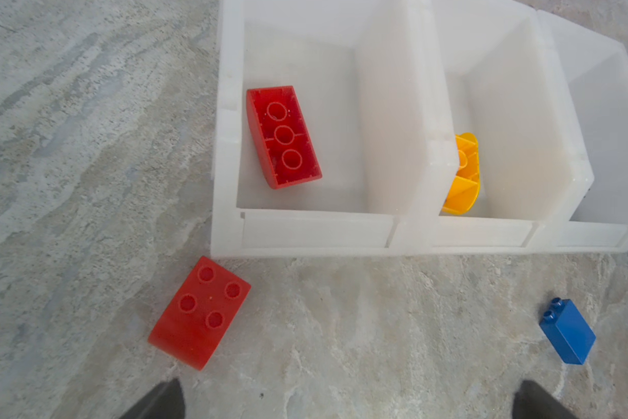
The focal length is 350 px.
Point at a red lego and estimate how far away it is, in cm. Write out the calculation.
Position in the image: (196, 319)
Endpoints: (174, 297), (226, 329)
Size in pixels = sqrt((226 - 174)^2 + (329 - 297)^2) = 61 px
Physical size: about 3.0 cm
Distance = focal length * physical size / size in pixels = 350 * 3.0 / 61 = 17.2 cm
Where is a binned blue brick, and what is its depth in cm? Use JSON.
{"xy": [565, 327], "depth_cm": 28.5}
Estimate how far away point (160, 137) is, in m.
0.22
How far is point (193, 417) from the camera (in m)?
0.18
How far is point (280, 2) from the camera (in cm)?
24.8
